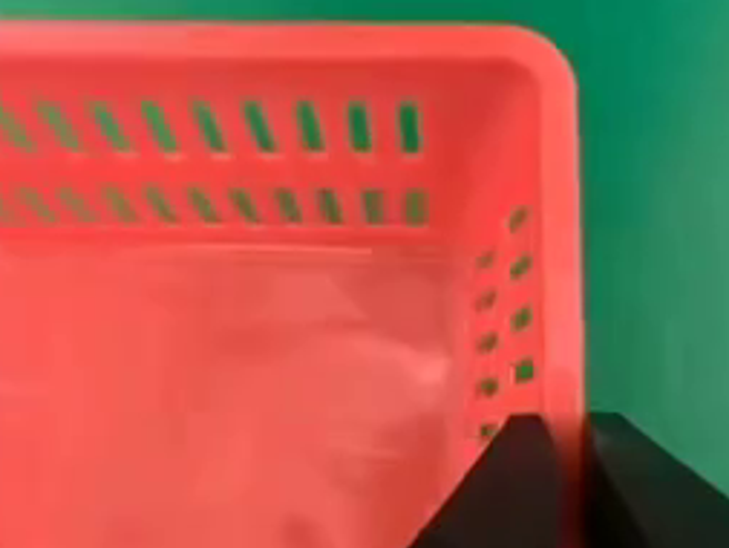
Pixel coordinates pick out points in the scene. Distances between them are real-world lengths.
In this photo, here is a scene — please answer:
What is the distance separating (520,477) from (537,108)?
0.148 ft

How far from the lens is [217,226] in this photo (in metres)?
0.160

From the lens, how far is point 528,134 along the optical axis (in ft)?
0.367

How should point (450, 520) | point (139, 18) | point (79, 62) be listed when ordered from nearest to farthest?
point (450, 520) → point (79, 62) → point (139, 18)

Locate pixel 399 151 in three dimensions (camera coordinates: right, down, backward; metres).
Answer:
(0.005, -0.017, -0.132)

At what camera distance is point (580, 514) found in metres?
0.091

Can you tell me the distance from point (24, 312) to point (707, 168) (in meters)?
0.120

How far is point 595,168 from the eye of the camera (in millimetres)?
157

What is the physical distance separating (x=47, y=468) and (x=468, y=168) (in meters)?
0.087

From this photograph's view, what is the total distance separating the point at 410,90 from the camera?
0.384 ft

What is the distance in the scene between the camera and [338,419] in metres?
0.156

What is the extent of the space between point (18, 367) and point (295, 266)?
50mm

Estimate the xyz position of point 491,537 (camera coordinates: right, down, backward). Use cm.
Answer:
(1.0, 2.1, -7.2)

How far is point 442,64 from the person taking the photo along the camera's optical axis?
0.111 m

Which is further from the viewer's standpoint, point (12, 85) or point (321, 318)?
point (321, 318)

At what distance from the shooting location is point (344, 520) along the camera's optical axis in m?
0.152

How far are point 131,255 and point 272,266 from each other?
0.025m

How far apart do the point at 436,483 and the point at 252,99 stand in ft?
0.223

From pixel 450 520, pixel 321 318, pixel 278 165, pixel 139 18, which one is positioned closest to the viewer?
pixel 450 520

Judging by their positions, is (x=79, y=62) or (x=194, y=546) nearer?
(x=79, y=62)

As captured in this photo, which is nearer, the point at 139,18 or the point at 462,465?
the point at 462,465

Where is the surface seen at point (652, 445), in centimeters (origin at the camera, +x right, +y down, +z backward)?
(2.9, 1.7, -9.2)

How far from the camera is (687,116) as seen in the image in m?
0.156
